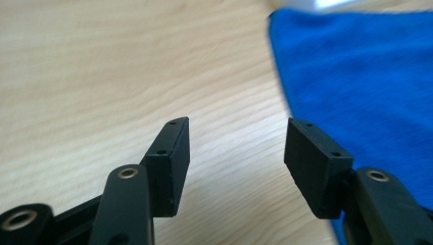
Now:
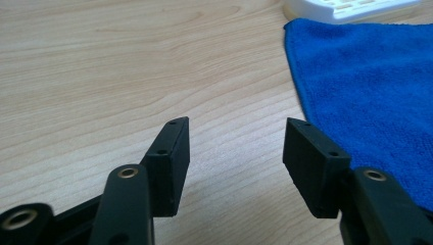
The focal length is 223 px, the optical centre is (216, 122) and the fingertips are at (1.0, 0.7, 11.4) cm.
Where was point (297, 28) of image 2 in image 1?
[280, 17]
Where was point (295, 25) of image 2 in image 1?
[278, 15]
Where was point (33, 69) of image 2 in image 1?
[13, 63]
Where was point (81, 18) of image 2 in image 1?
[62, 11]
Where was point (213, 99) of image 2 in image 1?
[197, 90]
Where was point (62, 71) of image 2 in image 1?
[43, 65]
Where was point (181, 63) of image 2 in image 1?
[164, 55]
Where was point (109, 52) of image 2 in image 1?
[91, 45]
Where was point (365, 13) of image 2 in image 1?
[349, 1]
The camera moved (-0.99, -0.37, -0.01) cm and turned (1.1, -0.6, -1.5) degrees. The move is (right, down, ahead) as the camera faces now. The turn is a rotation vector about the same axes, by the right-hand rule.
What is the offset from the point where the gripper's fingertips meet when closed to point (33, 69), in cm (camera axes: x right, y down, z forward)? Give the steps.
Same point in image 1: (13, 63)
Lens distortion: small
Corrected for the turn = (13, 63) rotated by (-1.1, 0.6, 1.5) degrees = (20, 63)
Shift in x = 20 - 33 = -13 px
Pixels from centre = 20 - 216 = -196 px
Depth = (focal length · move right - pixels from centre · move ahead) / shift = (223 · (-0.99) - (-196) · (-0.01)) / (-13) = (-220.77 - 1.96) / (-13) = -222.73 / (-13) = 17.1 cm
Right of the camera ≈ -14.3 cm
Down from the camera ≈ -4.1 cm
From the fingertips = (right, down, depth) - fingertips = (-14.3, -4.1, 17.1) - (1.0, 0.7, 11.4) = (-15.3, -4.8, 5.7) cm
Between the fingers? no
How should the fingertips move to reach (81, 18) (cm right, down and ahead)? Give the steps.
Same point in image 1: (62, 11)
Lens distortion: small
Corrected for the turn = (62, 11) rotated by (-1.1, 0.6, 1.5) degrees = (70, 13)
Shift in x = 70 - 81 = -11 px
Pixels from centre = 70 - 216 = -146 px
Depth = (focal length · move right - pixels from centre · move ahead) / shift = (223 · (-0.99) - (-146) · (-0.01)) / (-11) = (-220.77 - 1.46) / (-11) = -222.23 / (-11) = 20.2 cm
Right of the camera ≈ -12.5 cm
Down from the camera ≈ -9.6 cm
From the fingertips = (right, down, depth) - fingertips = (-12.5, -9.6, 20.2) - (1.0, 0.7, 11.4) = (-13.5, -10.3, 8.8) cm
Between the fingers? no
